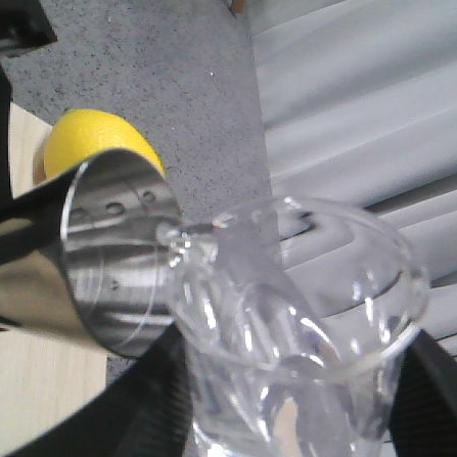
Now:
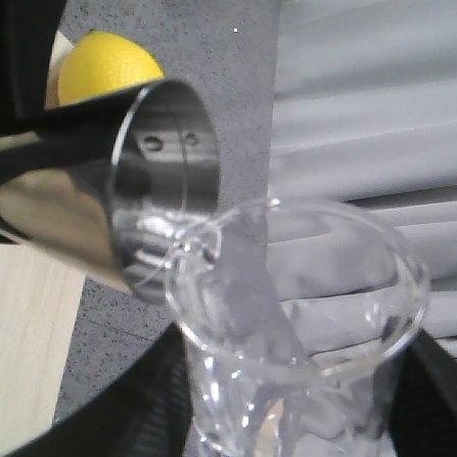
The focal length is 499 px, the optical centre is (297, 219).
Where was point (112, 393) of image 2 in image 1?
on the gripper
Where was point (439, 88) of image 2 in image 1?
[421, 82]
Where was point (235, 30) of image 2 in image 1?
[211, 73]
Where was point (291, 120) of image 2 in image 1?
[285, 145]
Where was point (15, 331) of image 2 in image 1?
[48, 411]
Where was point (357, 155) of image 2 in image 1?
[355, 165]
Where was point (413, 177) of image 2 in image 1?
[414, 174]
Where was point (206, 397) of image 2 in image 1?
moved
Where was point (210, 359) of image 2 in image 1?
moved
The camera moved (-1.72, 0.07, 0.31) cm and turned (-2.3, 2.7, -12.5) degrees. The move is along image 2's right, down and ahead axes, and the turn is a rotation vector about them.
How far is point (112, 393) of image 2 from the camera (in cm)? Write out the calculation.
Match in image 1: it moves with the camera, so can't triangulate
Depth by eye ~ 8.2 cm
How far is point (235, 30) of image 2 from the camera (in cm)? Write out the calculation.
Match in image 1: (211, 73)
Lens distortion: small
Without the rotation = (211, 73) rotated by (2.3, -2.7, 12.5) degrees = (222, 32)
Parallax in x = 222 - 235 = -13 px
Pixels from centre = 222 - 297 = -75 px
Depth = (focal length * move right - pixels from centre * move ahead) / parallax = (499 * (-1.72) - (-75) * 0.31) / (-13) = (-858.28 - (-23.25)) / (-13) = -835.03 / (-13) = 64.2 cm
